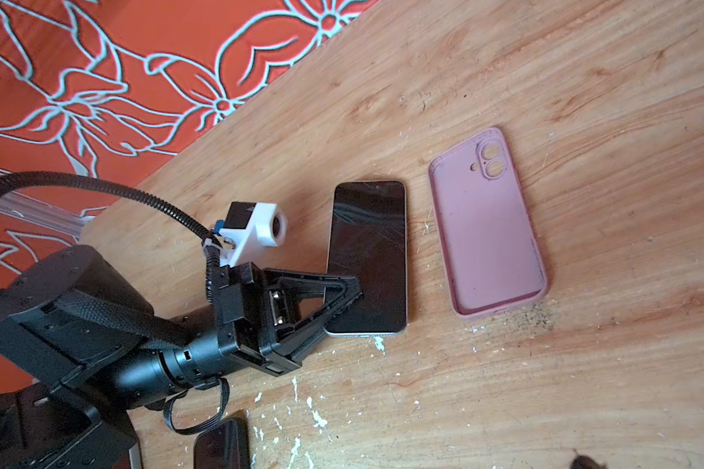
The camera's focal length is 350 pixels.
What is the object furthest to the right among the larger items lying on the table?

A pink phone case.

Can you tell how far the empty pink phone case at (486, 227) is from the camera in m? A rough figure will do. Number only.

0.29

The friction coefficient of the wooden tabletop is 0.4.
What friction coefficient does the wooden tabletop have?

The wooden tabletop has a friction coefficient of 0.4.

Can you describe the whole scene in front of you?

A black robotic arm with a gripper reaches in from the left over a light wooden table. A smartphone and an empty pink case lie side by side, and another dark device is partly visible near the bottom edge. Behind the table is an orange-red surface with a white floral pattern.

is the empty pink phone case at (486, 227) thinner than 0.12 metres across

yes

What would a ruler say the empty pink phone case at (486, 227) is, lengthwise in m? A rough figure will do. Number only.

0.15

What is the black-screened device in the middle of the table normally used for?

It is a smartphone, normally used for calls, messages and running apps.

